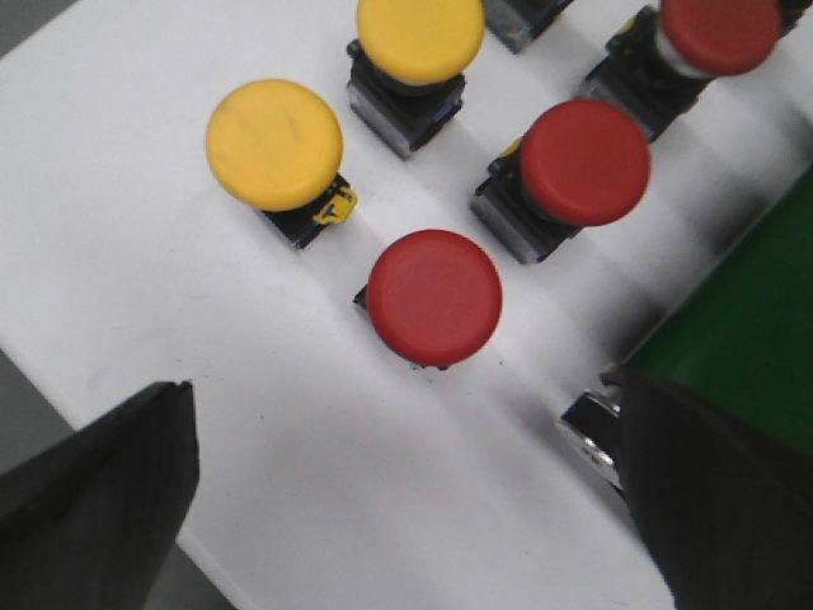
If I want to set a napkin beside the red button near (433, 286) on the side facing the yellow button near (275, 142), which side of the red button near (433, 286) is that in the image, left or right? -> Left.
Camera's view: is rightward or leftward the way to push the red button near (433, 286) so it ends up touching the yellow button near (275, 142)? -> Leftward.
